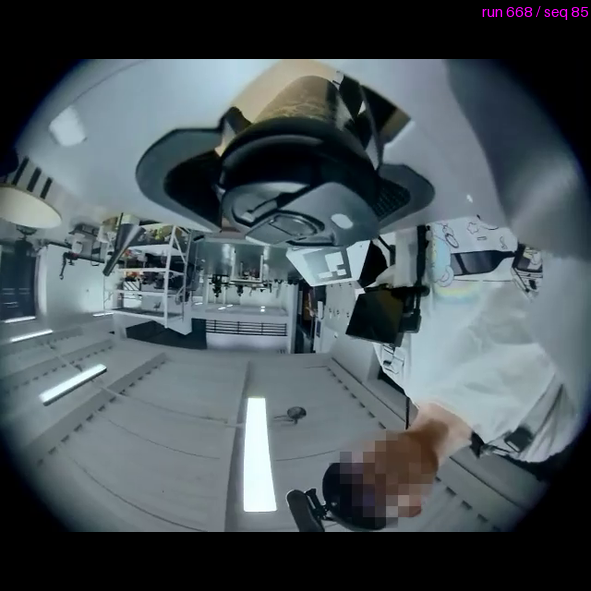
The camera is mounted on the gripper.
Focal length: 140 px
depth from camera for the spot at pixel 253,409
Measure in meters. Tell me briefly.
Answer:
1.14 m.
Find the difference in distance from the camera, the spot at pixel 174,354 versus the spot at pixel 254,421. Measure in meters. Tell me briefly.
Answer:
Roughly 1.29 m.
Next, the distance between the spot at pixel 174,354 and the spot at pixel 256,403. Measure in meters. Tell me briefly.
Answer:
Around 2.34 m, point to point.
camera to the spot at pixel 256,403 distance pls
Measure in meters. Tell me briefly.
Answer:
Roughly 1.24 m.
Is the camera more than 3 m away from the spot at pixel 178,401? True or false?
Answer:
false
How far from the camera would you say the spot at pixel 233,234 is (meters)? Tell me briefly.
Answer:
2.47 m or so.
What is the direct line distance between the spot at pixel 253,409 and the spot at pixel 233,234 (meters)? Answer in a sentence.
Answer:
I get 2.81 m.
